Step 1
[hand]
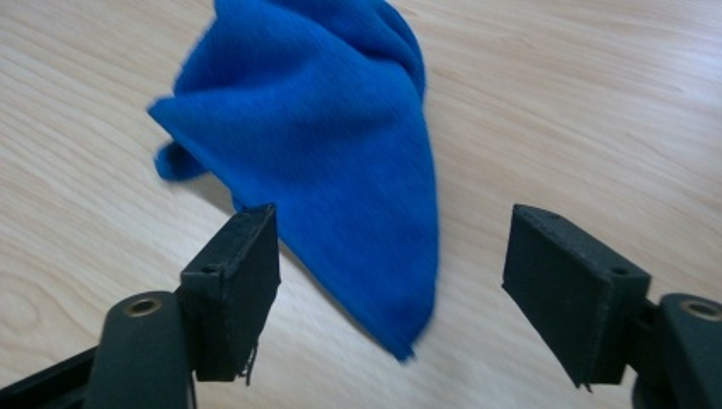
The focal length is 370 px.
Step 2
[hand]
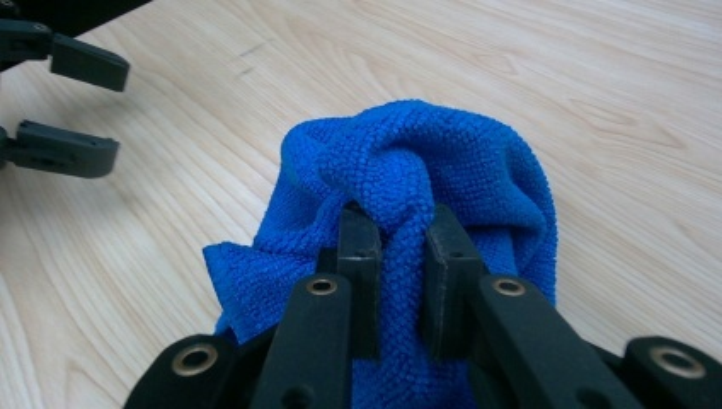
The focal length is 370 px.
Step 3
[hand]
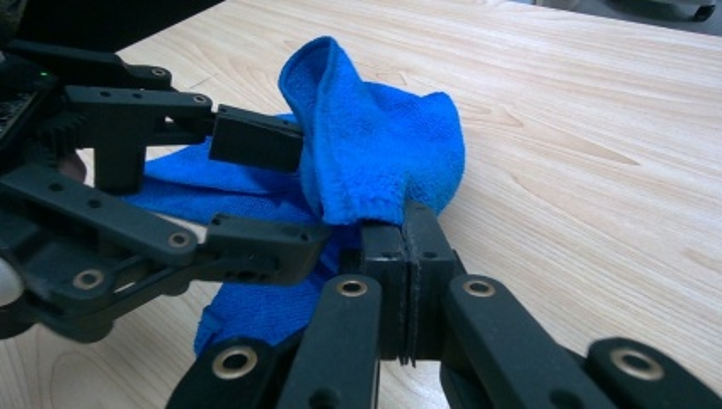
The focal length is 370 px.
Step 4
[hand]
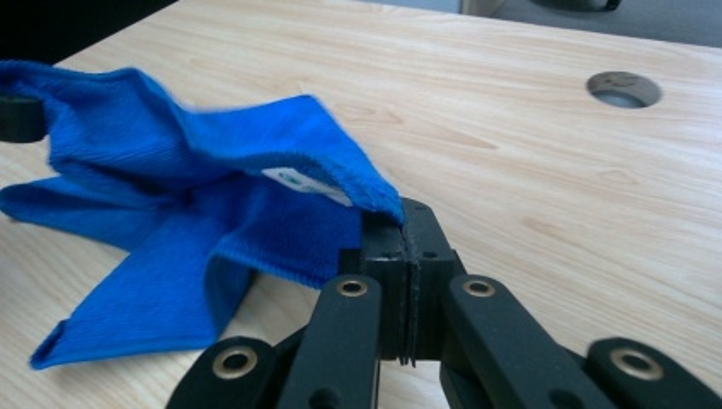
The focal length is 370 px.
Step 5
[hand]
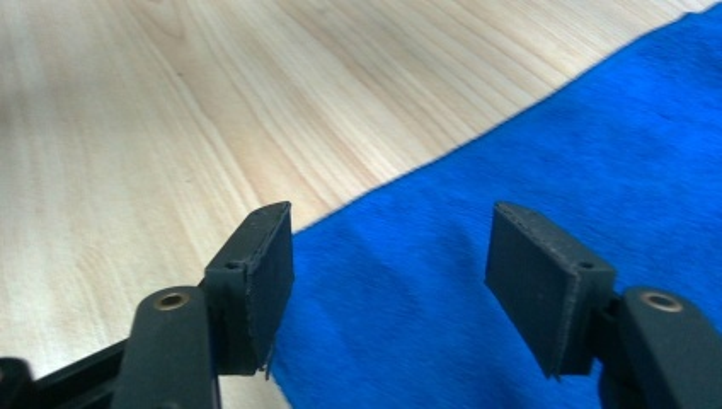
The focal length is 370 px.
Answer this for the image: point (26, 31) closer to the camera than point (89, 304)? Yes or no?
no
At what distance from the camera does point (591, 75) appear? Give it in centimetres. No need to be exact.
Maybe 16 cm.
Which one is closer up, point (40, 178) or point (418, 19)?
I'd say point (40, 178).
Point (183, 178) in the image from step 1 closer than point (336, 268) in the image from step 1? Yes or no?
no
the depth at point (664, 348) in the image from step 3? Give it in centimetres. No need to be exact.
I'd estimate 16 cm.
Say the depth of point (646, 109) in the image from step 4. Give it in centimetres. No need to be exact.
About 26 cm.
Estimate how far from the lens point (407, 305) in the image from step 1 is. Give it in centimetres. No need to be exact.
Depth: 14 cm.
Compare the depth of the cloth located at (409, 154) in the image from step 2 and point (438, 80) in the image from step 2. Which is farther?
Point (438, 80) in the image from step 2 is farther.
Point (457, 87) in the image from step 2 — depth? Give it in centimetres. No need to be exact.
Point (457, 87) in the image from step 2 sits about 24 cm away.
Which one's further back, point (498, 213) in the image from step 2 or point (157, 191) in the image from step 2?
Looks like point (157, 191) in the image from step 2.
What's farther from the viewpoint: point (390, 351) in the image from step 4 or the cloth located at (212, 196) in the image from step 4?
It's the cloth located at (212, 196) in the image from step 4.
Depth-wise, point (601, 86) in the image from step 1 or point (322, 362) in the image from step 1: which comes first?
The closer one is point (322, 362) in the image from step 1.
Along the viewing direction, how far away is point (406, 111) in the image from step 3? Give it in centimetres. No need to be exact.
That's 20 cm.
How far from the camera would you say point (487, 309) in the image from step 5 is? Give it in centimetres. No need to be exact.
Close to 12 cm.
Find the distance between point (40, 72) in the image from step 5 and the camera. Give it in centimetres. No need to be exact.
Roughly 19 cm.
